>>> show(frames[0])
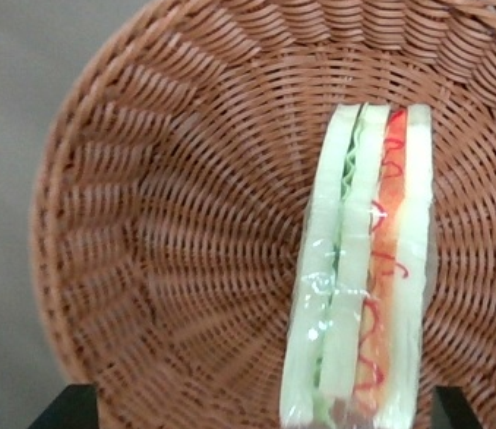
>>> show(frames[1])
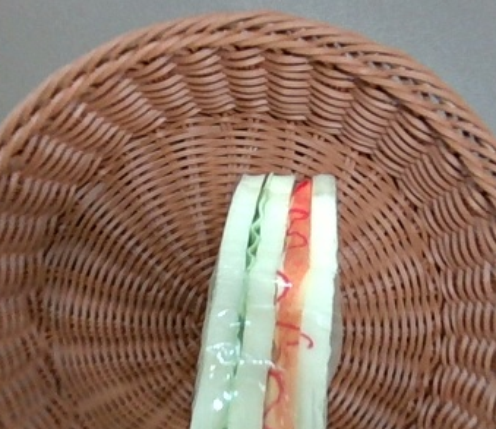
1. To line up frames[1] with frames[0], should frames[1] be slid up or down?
up
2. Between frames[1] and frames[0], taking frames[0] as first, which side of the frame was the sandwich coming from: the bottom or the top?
the top
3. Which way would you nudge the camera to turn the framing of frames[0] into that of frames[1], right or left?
right
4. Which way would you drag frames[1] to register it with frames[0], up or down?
up
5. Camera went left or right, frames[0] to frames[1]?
right
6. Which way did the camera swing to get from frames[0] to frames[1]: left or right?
right
